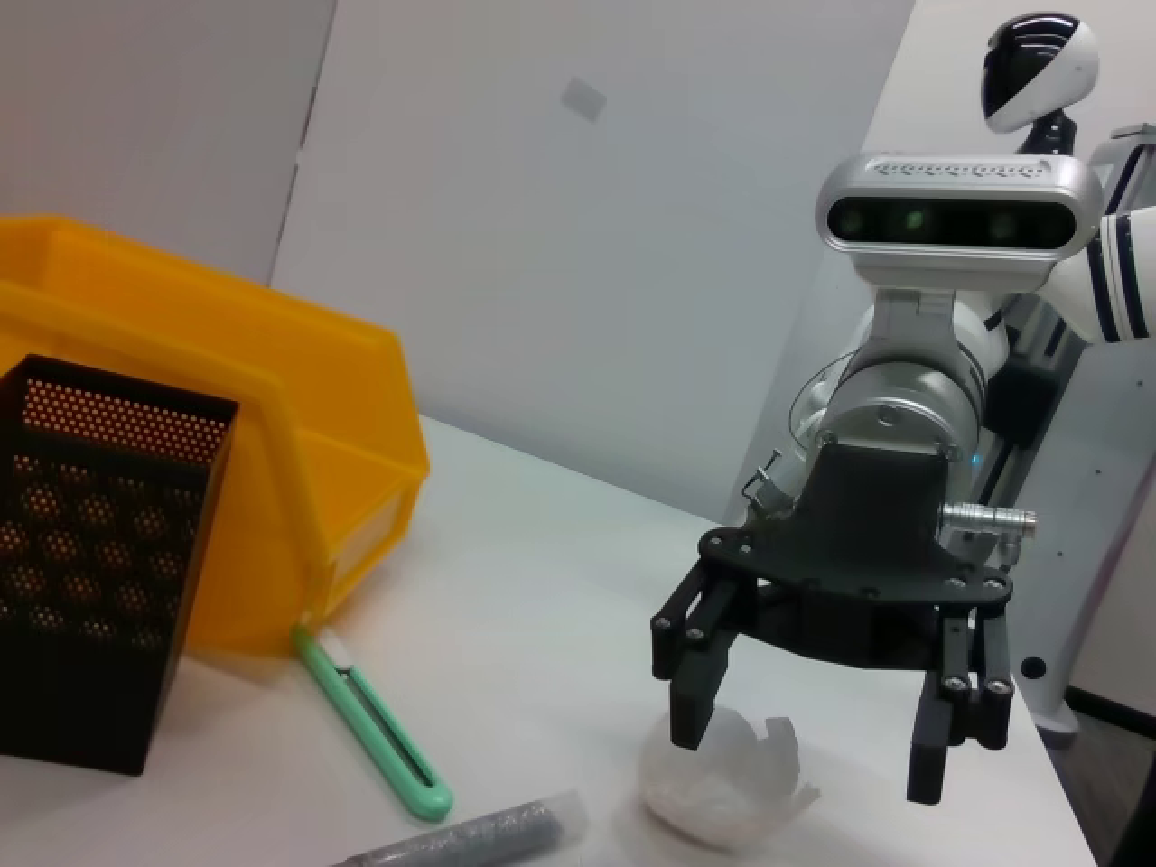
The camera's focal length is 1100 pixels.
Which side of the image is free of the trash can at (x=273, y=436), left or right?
right
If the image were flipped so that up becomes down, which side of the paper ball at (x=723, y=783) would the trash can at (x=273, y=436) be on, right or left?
left
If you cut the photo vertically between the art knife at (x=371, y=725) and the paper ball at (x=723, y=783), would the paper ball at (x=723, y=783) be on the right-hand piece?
yes
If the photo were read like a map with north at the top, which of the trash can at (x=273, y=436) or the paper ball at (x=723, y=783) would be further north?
the trash can
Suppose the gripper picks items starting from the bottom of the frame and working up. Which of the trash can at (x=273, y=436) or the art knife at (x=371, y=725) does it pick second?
the trash can
